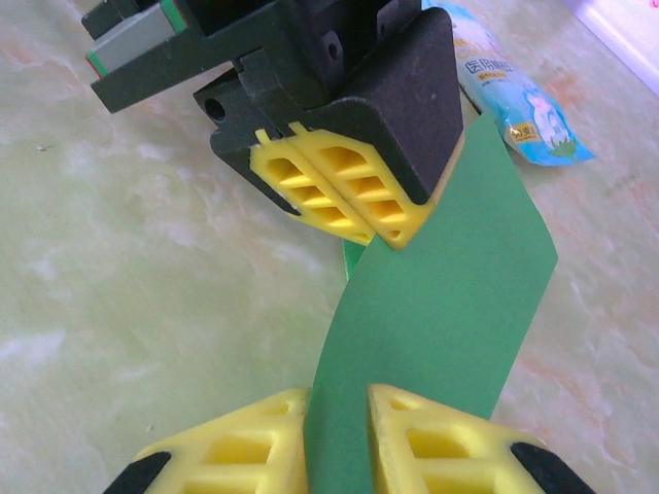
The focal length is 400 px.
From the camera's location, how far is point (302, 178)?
0.366ft

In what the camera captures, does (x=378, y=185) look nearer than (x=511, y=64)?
Yes

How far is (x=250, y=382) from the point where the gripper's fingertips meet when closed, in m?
0.055

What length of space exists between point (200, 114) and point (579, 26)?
0.479 metres

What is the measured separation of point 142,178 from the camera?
0.157 metres

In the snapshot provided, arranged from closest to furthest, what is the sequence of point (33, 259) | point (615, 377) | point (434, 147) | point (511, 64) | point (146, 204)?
point (434, 147) → point (33, 259) → point (146, 204) → point (615, 377) → point (511, 64)

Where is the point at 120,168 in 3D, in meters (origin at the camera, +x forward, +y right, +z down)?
(0.156, -0.083, -0.031)

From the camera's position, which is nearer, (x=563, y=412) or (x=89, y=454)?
(x=89, y=454)

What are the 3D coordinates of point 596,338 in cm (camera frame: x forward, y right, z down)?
(22.0, 14.7, 5.0)

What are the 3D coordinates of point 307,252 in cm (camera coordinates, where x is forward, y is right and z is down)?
(17.2, -1.1, 0.2)

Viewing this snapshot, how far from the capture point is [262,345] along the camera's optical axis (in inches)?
5.74

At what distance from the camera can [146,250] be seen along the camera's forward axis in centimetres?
14.5

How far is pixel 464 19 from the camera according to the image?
0.320 meters

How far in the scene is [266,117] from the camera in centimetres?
9.3

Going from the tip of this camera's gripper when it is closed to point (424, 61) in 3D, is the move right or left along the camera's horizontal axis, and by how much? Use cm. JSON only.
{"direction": "right", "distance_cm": 2.0}

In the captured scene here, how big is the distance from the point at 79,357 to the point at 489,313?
0.517ft

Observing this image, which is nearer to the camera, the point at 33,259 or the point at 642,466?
the point at 33,259

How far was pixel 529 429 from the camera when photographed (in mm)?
175

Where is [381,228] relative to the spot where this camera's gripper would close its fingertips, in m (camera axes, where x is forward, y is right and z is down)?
(0.030, 0.013, -0.042)

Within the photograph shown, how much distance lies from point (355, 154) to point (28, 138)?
0.128 meters

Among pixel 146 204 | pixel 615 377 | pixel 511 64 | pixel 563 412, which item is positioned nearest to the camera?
pixel 146 204

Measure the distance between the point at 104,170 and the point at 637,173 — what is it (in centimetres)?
39.5

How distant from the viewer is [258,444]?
0.072m

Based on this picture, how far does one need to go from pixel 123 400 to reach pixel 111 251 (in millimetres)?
51

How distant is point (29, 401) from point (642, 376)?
0.282 m

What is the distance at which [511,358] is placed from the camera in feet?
0.610

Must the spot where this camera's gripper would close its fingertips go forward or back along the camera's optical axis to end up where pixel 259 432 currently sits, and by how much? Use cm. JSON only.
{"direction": "back", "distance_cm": 2.2}
